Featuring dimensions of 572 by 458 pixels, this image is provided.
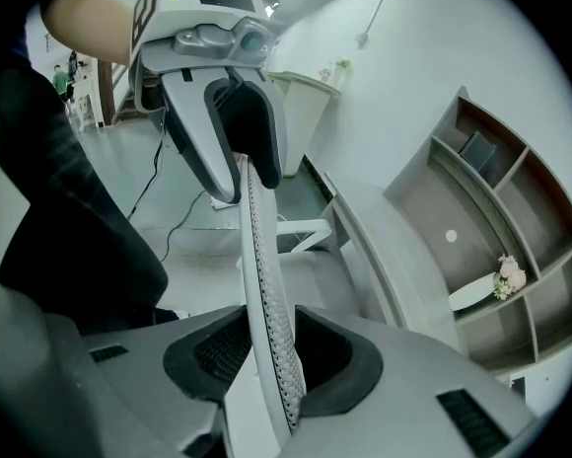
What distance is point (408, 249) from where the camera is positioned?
422 mm

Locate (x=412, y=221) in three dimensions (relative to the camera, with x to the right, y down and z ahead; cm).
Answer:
(59.6, -3.9, 58.8)

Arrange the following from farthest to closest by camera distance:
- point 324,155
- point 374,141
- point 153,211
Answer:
point 324,155 → point 374,141 → point 153,211

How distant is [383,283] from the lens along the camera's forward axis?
0.35 m

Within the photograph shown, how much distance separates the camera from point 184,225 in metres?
0.64

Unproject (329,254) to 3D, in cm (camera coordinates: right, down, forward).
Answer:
(25.1, 14.2, 82.5)

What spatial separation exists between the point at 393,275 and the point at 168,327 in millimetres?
424

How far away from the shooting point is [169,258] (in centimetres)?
76.8

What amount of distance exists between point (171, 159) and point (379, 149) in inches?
56.29

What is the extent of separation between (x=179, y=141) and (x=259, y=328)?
0.13 metres

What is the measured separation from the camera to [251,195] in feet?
0.40

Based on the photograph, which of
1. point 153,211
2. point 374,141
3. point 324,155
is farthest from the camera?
point 324,155

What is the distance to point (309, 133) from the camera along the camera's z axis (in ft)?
3.28

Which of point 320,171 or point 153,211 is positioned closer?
point 153,211

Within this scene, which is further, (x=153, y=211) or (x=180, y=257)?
(x=180, y=257)

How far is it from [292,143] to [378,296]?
1101 mm

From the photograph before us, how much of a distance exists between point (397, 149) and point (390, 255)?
25.91 inches

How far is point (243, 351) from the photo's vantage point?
3.31 inches

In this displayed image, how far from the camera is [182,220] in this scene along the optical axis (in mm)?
652

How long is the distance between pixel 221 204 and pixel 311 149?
1.09 meters

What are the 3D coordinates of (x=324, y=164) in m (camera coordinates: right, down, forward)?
(0.339, -0.557, 1.219)

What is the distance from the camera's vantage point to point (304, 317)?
9.2 centimetres

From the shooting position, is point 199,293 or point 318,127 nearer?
point 199,293
